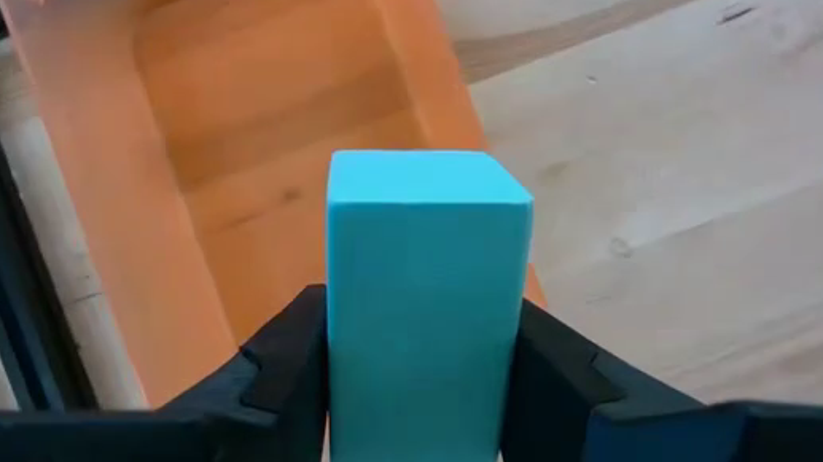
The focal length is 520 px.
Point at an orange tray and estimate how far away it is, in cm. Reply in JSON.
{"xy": [234, 53], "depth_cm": 22.3}
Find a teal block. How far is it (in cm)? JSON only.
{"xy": [429, 219], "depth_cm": 7.4}
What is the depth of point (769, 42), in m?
0.210
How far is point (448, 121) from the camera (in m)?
0.219
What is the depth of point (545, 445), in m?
0.073
